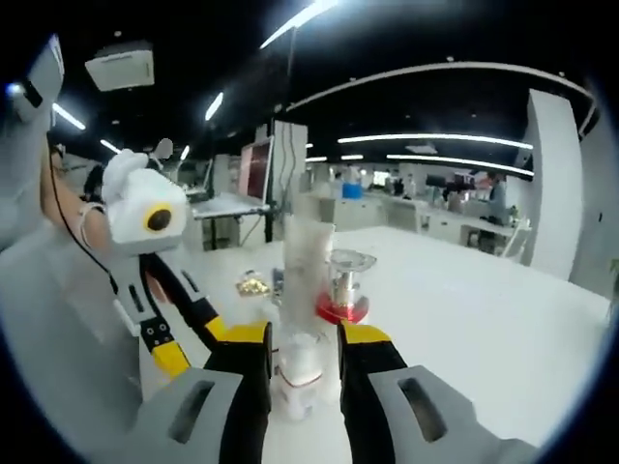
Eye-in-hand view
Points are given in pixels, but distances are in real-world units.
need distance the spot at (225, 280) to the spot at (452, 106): 4.16 metres
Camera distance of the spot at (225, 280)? 0.44 metres
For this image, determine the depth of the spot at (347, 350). 0.08 metres
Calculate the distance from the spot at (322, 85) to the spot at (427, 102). 1.92 metres
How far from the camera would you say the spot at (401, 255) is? 0.67 metres
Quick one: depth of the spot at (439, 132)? 3.53 metres
